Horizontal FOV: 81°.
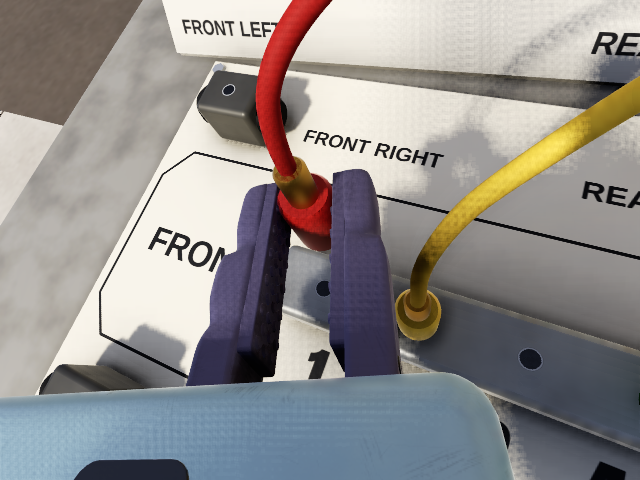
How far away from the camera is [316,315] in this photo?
0.565 ft

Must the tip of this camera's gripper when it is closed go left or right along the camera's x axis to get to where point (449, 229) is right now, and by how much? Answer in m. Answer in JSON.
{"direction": "right", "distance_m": 0.025}

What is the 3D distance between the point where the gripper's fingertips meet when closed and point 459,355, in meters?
0.088

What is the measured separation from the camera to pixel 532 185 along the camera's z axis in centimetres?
20.5

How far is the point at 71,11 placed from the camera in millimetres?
1954

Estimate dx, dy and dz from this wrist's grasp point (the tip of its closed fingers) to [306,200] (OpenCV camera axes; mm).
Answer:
(-9, 4, -15)

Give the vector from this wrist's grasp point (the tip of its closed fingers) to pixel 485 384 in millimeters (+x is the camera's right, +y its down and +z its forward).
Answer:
(60, 71, 29)

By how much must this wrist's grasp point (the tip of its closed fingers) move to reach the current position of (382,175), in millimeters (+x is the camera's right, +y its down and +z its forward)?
(33, -24, 111)

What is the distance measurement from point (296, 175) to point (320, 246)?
0.034 meters

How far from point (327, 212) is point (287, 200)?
0.039 ft

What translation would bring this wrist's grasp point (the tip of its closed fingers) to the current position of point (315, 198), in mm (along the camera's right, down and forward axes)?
(-6, 3, -12)

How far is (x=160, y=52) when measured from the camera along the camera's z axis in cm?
34.8

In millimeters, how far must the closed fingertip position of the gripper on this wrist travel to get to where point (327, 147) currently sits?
136

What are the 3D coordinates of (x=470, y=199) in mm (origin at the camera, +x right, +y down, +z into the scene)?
(32, -9, 80)

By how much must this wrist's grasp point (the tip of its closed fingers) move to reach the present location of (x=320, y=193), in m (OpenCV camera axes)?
(-0.005, 0.002, -0.011)

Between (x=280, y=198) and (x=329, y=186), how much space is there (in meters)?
0.015

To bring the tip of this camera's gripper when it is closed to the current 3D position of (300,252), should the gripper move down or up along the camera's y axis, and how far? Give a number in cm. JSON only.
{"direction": "down", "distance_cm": 2.1}

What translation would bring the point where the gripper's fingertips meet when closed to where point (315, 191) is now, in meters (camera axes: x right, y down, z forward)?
(-0.006, 0.002, -0.014)

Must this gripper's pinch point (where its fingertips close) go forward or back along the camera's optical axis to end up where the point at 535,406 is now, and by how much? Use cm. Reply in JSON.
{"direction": "forward", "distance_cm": 2.4}

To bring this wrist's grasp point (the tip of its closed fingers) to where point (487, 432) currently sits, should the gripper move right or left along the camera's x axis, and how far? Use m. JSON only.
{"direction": "right", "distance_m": 0.017}
